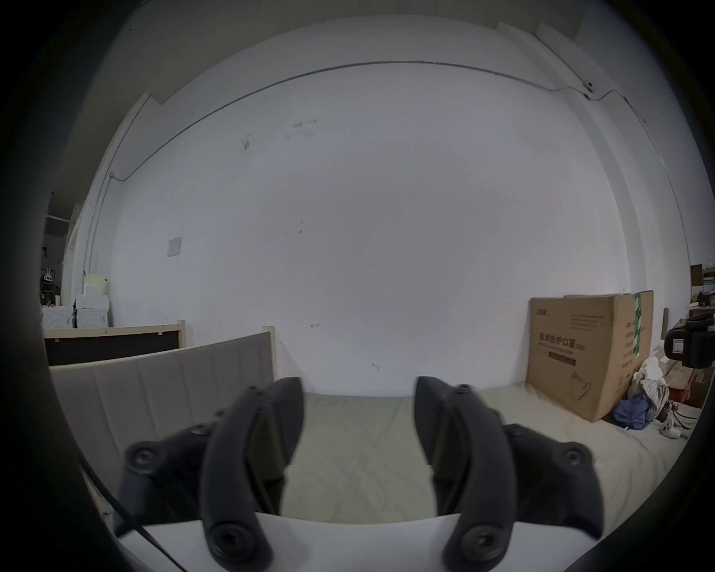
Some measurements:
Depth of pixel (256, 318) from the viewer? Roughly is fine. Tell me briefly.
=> The distance from the camera to pixel (256, 318) is 121 cm.
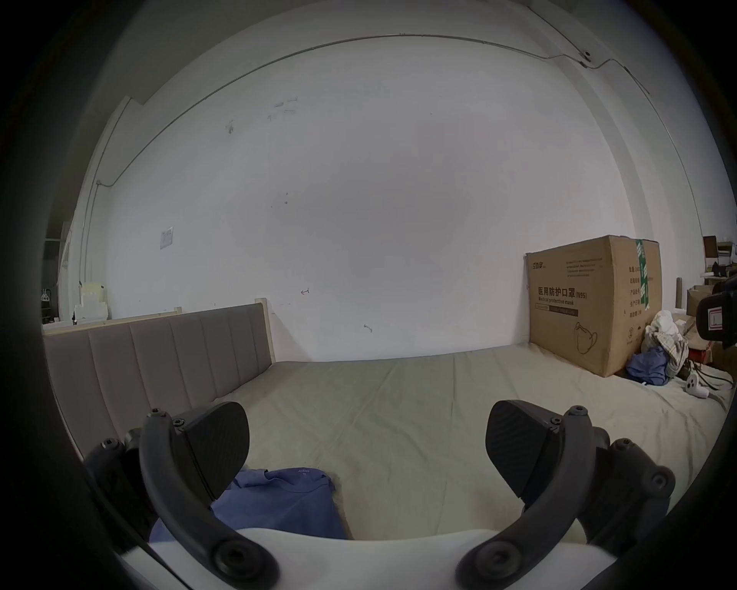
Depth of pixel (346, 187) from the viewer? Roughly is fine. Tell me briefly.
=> The distance from the camera to pixel (346, 187) is 113 cm.
